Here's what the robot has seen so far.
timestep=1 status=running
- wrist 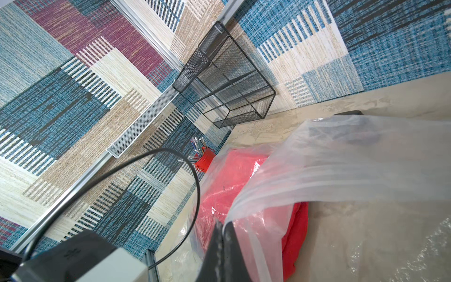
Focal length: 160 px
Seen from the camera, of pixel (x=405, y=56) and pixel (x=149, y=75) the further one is pixel (x=149, y=75).
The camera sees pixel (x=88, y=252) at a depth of 2.9 inches.
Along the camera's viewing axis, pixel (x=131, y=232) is 28.1 inches out.
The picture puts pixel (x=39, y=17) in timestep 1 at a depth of 23.0 inches.
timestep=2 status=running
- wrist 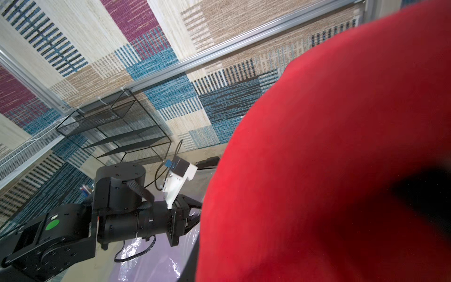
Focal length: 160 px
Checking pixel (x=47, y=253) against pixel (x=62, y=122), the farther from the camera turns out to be pixel (x=62, y=122).
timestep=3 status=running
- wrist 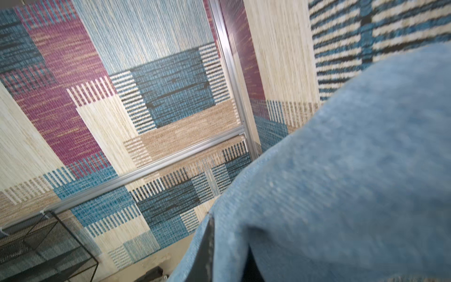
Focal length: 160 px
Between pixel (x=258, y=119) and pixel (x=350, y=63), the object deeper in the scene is pixel (x=258, y=119).
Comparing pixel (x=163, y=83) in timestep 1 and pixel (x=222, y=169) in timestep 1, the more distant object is pixel (x=163, y=83) in timestep 1.
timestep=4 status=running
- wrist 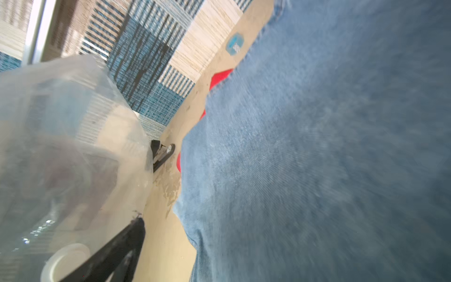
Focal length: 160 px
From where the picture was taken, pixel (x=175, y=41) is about 19.5 inches away.
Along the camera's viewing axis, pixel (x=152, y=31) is 18.3 inches out.
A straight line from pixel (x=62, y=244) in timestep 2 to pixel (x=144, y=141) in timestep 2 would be 25.7 inches long.
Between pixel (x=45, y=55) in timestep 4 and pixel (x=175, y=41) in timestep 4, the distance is 13.2 inches.
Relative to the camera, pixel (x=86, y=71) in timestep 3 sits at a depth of 20.6 inches.
